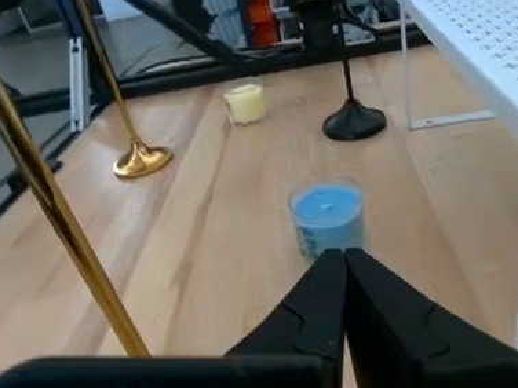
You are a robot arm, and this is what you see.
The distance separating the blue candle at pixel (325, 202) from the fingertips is 204 millimeters.
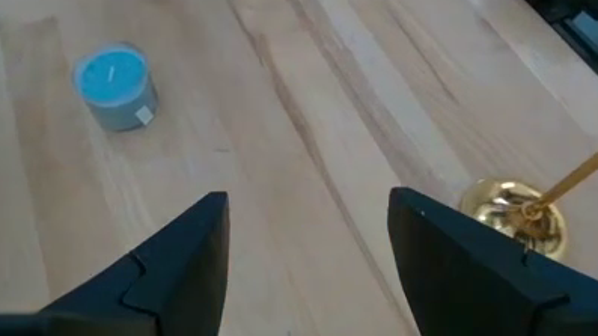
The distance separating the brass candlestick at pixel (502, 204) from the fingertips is 251 millimeters.
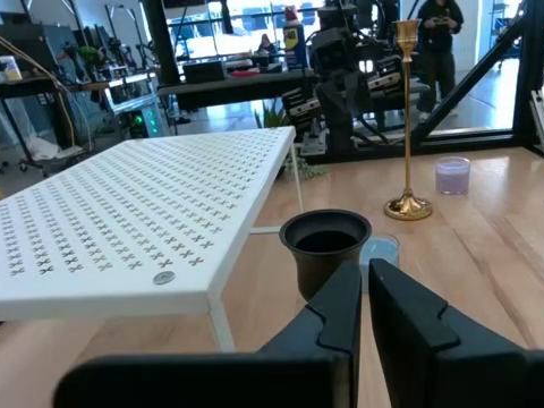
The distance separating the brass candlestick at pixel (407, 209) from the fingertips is 401 millimeters.
